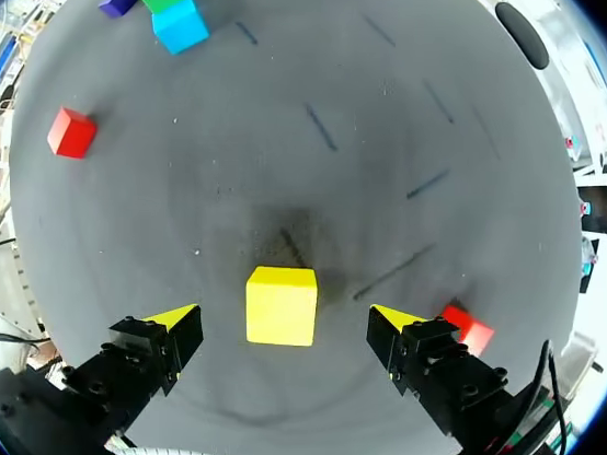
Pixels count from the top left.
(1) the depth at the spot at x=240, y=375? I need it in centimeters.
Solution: 12.8 centimeters
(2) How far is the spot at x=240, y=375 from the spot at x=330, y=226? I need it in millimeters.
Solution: 114 millimeters
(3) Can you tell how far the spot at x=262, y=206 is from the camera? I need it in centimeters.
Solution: 12.0 centimeters
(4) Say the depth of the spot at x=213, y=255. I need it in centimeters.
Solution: 12.2 centimeters
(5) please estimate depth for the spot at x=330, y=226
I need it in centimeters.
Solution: 12.1 centimeters
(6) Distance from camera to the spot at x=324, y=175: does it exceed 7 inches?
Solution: no
